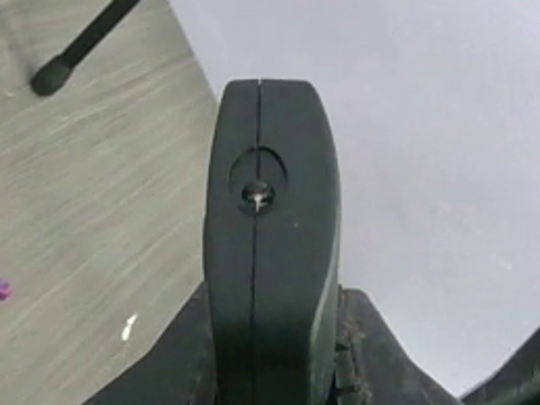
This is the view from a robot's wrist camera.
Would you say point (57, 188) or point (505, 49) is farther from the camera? Probably point (505, 49).
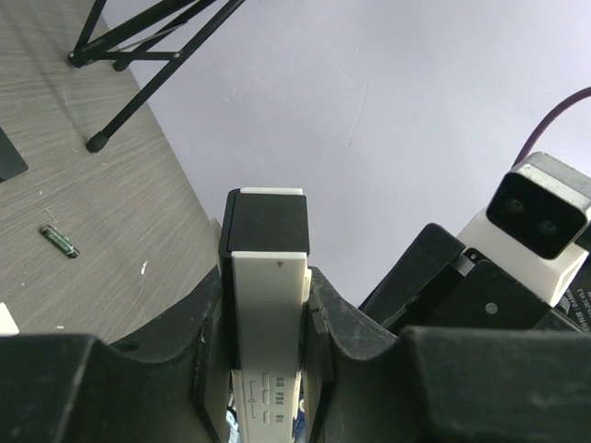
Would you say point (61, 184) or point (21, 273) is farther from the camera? Probably point (61, 184).
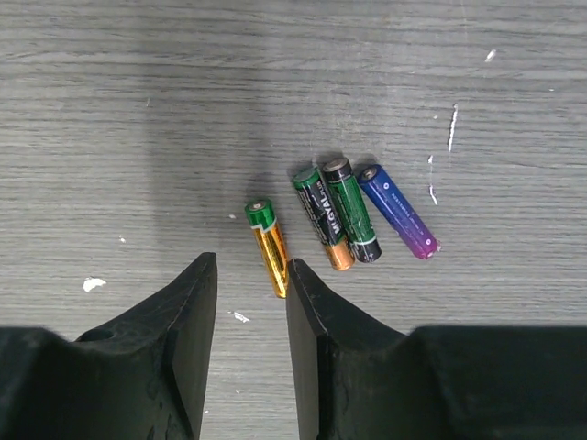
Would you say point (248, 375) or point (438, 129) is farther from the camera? Probably point (248, 375).
